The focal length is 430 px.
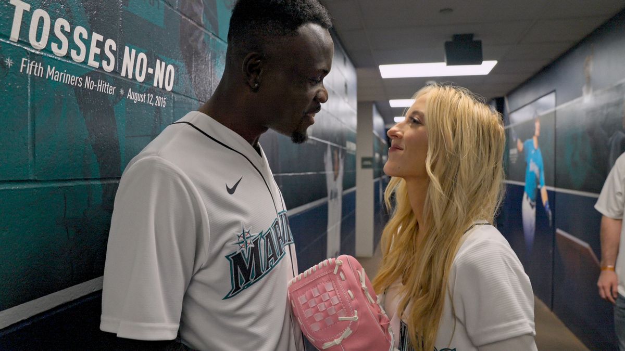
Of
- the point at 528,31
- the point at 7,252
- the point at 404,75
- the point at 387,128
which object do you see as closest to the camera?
the point at 7,252

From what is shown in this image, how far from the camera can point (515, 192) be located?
21.7 feet

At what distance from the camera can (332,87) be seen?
12.3ft

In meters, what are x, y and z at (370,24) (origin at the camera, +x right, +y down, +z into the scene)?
(0.49, -1.29, 3.66)

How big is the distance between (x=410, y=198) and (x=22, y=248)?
109 centimetres

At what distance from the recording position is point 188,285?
945 millimetres

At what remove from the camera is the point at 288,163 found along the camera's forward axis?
2.59m

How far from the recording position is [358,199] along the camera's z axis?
26.8 ft

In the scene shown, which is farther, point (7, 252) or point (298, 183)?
point (298, 183)

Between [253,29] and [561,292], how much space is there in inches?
185

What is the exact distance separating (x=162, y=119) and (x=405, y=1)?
2389 millimetres

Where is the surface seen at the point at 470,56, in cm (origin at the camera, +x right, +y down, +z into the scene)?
(145, -110, 394)

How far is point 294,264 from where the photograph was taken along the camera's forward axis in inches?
51.9

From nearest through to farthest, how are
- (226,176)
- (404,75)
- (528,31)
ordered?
(226,176) → (528,31) → (404,75)

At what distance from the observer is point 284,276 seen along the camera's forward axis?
1157 millimetres

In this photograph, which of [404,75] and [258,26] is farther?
[404,75]

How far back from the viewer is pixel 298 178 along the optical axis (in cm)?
281

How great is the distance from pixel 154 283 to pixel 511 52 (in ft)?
15.3

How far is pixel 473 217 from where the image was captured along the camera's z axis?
1272mm

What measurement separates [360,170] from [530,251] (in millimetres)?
3376

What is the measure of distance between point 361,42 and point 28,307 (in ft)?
12.6

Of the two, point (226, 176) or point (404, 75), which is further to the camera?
point (404, 75)

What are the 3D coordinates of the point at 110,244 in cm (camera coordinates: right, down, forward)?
(-40, 14, 84)
